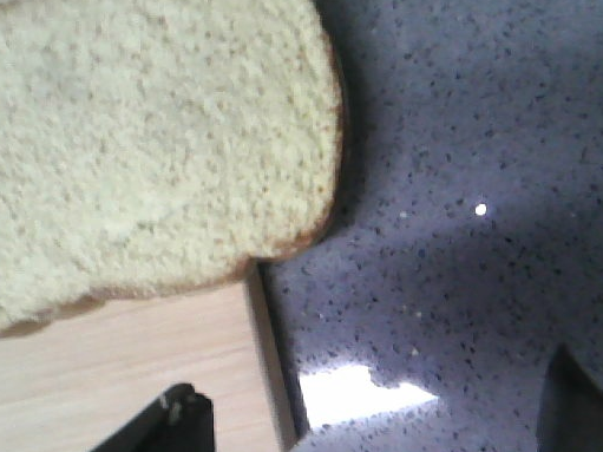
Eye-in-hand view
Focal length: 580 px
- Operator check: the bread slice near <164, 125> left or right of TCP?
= left
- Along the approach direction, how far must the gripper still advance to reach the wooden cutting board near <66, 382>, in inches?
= 3.8
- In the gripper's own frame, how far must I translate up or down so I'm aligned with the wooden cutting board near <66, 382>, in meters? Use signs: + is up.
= -0.051
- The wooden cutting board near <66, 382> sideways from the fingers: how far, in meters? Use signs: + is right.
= -0.117
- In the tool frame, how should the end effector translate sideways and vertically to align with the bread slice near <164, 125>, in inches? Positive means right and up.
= (-2.8, 1.8)
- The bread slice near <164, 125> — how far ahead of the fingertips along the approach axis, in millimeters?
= 103
